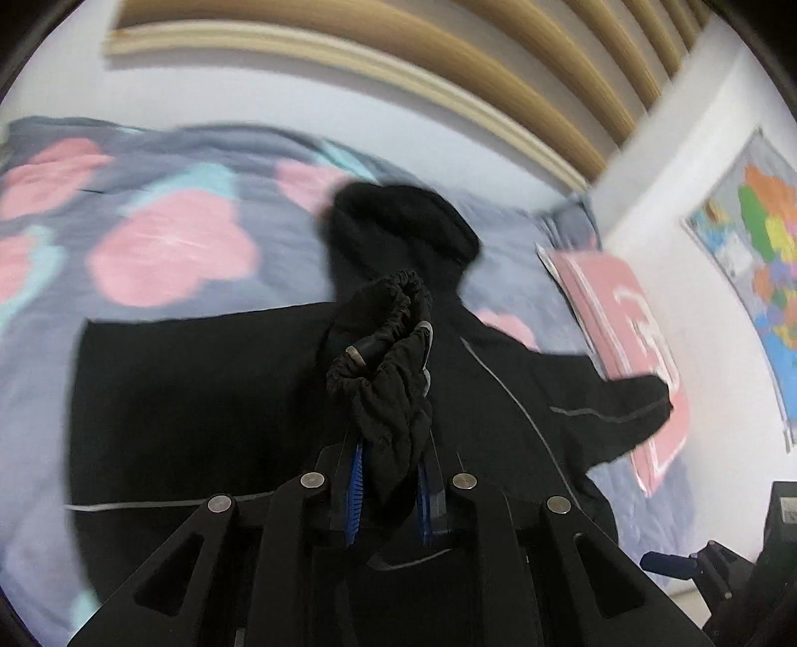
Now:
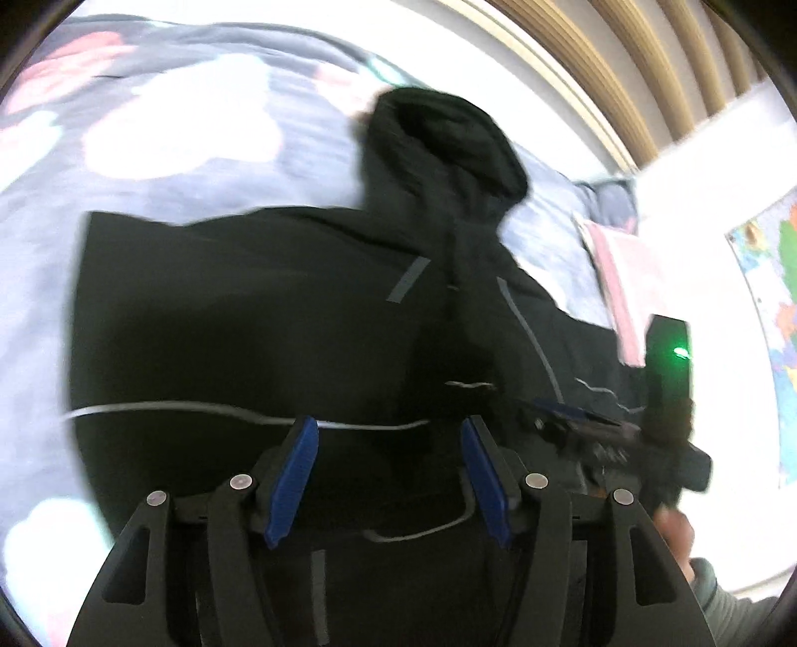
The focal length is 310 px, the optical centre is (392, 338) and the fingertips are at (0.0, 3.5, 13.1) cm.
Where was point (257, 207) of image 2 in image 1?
[240, 312]
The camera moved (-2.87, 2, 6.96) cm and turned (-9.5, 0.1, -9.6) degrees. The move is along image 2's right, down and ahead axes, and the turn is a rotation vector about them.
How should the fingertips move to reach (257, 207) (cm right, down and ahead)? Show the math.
Same point in image 1: (240, 312)
Lens distortion: too large to triangulate
Depth by eye ~ 23.9 cm
Right of the camera ~ -12.0 cm
Down from the camera ~ -11.6 cm
Offset = (right, down, depth) - fingertips = (-12.0, -11.6, 23.9) - (0.0, 3.5, 13.1) = (-12.0, -15.1, 10.8) cm
Between the fingers? no
